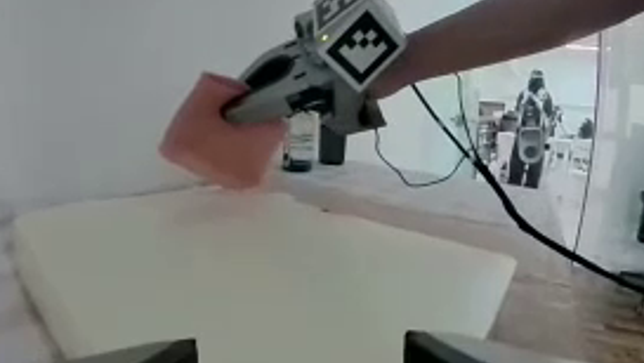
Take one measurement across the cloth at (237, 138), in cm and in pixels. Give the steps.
Physical size ≈ 12.0 cm
Edges: (177, 109), (274, 157)
Size in the image = √((274 - 177)² + (157 - 109)²) = 108 px
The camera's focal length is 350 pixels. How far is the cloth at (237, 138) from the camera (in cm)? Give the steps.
Distance = focal length × physical size / size in the image = 350 × 12.0 / 108 = 38.9 cm
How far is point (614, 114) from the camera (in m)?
2.093
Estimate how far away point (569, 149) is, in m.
2.382
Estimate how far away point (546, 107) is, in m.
2.537
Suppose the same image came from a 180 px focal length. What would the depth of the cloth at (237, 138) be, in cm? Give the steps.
Distance = focal length × physical size / size in the image = 180 × 12.0 / 108 = 20.0 cm
